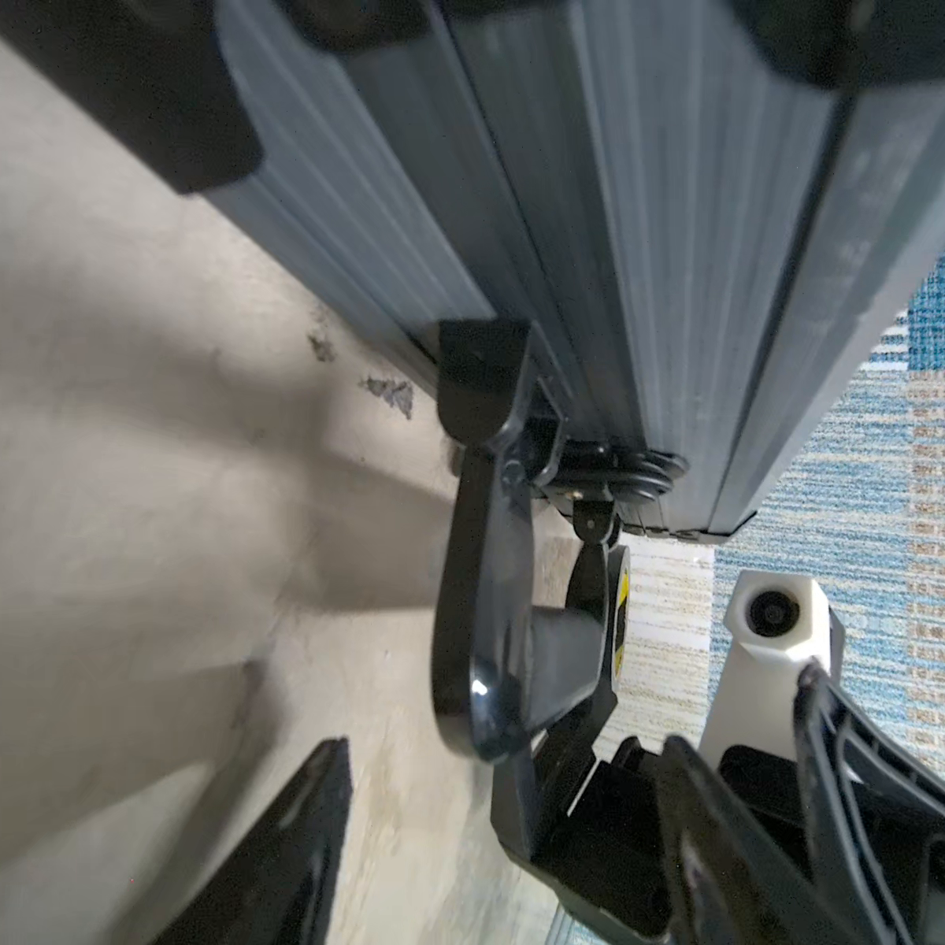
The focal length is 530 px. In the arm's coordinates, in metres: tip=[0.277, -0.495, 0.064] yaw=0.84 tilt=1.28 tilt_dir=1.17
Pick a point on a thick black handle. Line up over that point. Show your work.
Thick black handle: at (487, 622)
Spot straight below the gripper: (307, 713)
Offset right in the image ≈ -0.015 m (measured parallel to the ground, though from here the point appears right of the landing spot)
Offset up in the image ≈ 0.032 m
Image right, in the arm's axes = (cos(yaw), sin(yaw)) = (cos(0.84), sin(0.84)) = (0.667, 0.745)
Image up, in the arm's axes = (-sin(yaw), cos(yaw)) = (-0.745, 0.667)
Move = offset right · image right + offset up · image up = -0.015 · (0.667, 0.745) + 0.032 · (-0.745, 0.667) = (-0.034, 0.010) m
Goal = tip + move = (0.277, -0.495) + (-0.034, 0.010) = (0.243, -0.485) m
Distance to move = √((-0.034)² + 0.010²) = 0.035 m
Already lined up (within 0.02 m)? 0.035 ≥ 0.02, so no
